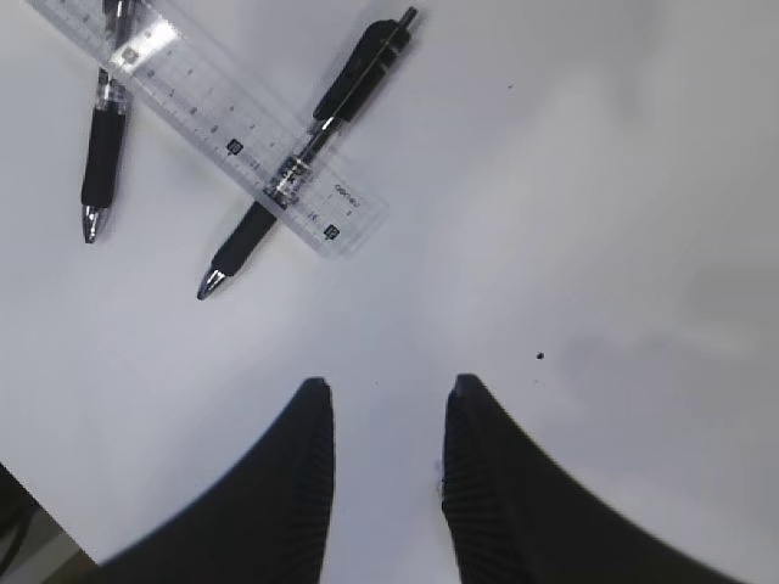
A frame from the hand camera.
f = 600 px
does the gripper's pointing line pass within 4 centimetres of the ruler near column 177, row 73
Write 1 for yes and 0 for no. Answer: 0
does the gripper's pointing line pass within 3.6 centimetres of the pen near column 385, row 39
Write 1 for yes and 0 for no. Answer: 0
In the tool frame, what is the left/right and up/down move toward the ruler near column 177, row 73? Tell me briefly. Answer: You'd move 7.9 centimetres left and 4.5 centimetres up.
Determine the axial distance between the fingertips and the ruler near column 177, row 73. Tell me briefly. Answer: Around 15.1 centimetres forward.
